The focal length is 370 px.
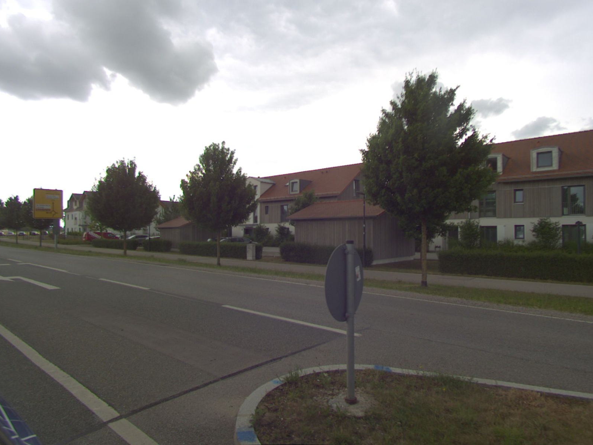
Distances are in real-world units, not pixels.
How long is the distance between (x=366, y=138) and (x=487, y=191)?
4434 mm

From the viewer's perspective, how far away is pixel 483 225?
31957mm

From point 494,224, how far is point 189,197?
83.0ft

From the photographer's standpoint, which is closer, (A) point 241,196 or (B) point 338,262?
(A) point 241,196

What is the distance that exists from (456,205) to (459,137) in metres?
2.07

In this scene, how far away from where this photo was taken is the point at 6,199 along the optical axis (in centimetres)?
5181

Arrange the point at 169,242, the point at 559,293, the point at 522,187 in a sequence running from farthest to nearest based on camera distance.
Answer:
the point at 169,242
the point at 522,187
the point at 559,293

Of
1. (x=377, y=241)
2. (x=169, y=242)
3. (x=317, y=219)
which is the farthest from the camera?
(x=169, y=242)

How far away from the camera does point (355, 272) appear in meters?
18.4

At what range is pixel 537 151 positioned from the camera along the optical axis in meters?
29.4

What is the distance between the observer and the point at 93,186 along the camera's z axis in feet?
88.6

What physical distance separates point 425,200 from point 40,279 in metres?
11.6

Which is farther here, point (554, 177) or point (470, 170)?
point (554, 177)

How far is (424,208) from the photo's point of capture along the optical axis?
458 inches

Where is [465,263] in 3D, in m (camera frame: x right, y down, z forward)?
(7.97, 1.87, 17.55)

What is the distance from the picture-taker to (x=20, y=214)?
51.8 m

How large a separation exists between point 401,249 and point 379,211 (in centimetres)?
432

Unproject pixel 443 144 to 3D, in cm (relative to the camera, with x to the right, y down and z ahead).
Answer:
(437, -225, 1105)

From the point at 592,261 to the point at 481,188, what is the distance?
708cm

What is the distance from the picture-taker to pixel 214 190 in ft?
61.4

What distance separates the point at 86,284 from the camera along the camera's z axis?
9679 millimetres

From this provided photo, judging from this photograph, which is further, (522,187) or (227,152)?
(522,187)

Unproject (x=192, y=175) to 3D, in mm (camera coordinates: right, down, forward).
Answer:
(-5516, -2418, 19513)
